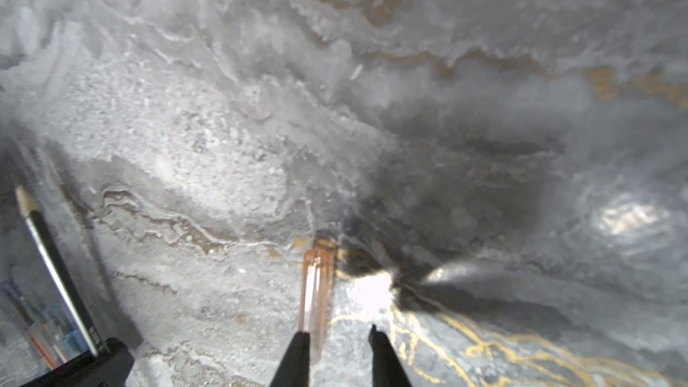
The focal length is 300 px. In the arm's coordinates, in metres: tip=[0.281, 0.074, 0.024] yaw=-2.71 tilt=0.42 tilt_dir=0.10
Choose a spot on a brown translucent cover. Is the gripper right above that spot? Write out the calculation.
Brown translucent cover: pixel (318, 258)
Where the gripper would land: (365, 313)
Error right in the picture ≈ -0.018 m
Error up in the picture ≈ 0.018 m
Picture right, in the arm's axes = (cos(yaw), sin(yaw)) = (cos(-2.71), sin(-2.71)) = (-0.908, -0.418)
Picture up, in the arm's axes = (-sin(yaw), cos(yaw)) = (0.418, -0.908)
Move = error right × picture right + error up × picture up = -0.018 × (-0.908, -0.418) + 0.018 × (0.418, -0.908) = (0.024, -0.009) m
Target = tip + move = (0.281, 0.074) + (0.024, -0.009) = (0.305, 0.065) m
Length of the move = √(0.024² + (-0.009)²) = 0.026 m
Lined up (within 0.02 m)? 0.026 ≥ 0.02, so no
